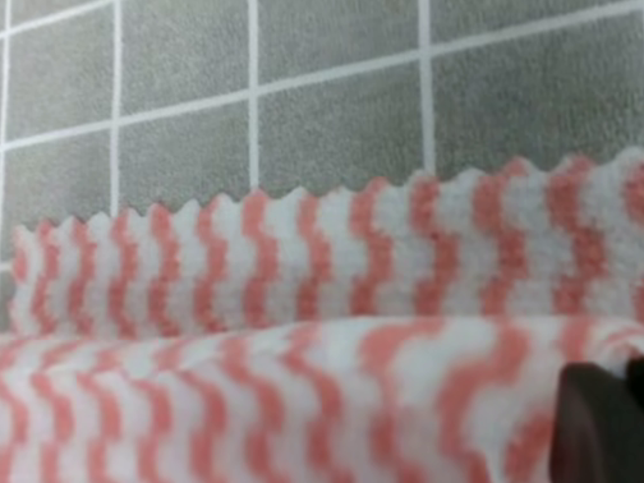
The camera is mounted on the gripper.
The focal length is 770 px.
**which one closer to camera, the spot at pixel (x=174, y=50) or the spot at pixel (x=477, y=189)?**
spot at pixel (x=477, y=189)

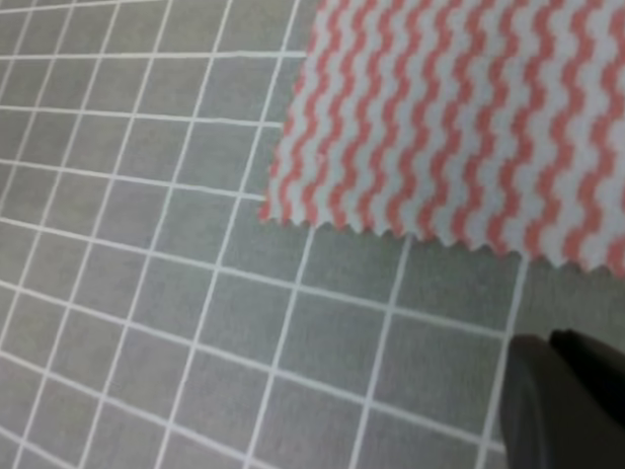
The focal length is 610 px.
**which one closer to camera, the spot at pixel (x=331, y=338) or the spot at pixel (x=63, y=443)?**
spot at pixel (x=331, y=338)

